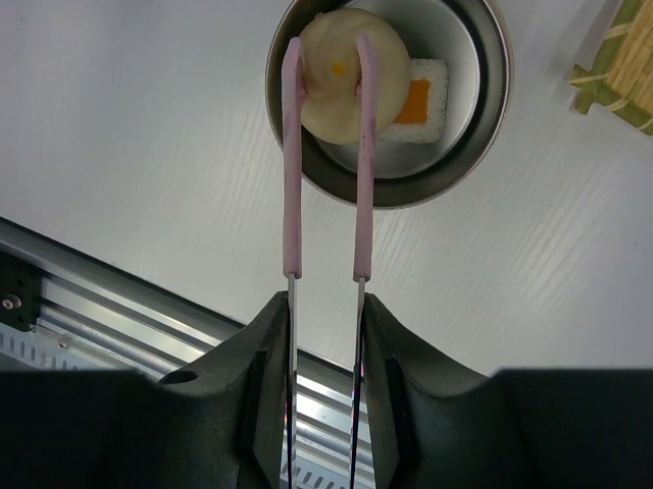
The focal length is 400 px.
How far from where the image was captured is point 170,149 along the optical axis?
26.8 cm

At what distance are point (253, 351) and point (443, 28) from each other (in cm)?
20.0

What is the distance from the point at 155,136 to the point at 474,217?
0.215 meters

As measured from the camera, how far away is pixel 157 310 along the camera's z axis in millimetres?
325

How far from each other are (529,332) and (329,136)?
0.192m

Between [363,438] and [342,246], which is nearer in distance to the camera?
[342,246]

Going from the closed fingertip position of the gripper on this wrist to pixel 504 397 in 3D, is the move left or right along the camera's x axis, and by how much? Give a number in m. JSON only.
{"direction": "right", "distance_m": 0.017}

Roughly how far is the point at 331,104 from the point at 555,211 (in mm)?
151

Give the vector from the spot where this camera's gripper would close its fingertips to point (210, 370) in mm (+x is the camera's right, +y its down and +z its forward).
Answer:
(-21, 4, -72)

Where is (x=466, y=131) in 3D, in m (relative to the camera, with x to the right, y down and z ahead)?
(0.076, -0.065, 0.221)

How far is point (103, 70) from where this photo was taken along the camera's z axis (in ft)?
0.837

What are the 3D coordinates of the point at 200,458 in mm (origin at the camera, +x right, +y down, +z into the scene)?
(-17, 28, 53)

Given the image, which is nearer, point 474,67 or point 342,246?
point 474,67

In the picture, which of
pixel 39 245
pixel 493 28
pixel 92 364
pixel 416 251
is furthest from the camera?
pixel 92 364

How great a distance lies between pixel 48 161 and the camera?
29.1 centimetres

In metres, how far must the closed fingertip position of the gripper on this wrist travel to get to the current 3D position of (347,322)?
0.152

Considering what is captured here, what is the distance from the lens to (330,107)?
0.182 m

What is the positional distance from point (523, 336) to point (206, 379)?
25.7 centimetres

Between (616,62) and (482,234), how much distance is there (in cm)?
10.9

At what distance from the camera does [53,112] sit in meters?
0.274

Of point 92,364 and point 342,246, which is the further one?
point 92,364

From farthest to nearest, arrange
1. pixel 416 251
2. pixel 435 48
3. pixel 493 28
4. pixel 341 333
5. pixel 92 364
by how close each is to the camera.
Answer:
pixel 92 364 → pixel 341 333 → pixel 416 251 → pixel 435 48 → pixel 493 28

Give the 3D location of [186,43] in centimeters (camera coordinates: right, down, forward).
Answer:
(-8.7, -12.4, 23.8)

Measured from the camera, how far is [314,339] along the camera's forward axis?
0.309 meters

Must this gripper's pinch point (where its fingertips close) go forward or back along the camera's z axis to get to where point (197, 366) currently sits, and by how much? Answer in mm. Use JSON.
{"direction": "back", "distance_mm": 68}

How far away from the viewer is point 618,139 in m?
0.214

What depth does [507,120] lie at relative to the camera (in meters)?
0.222
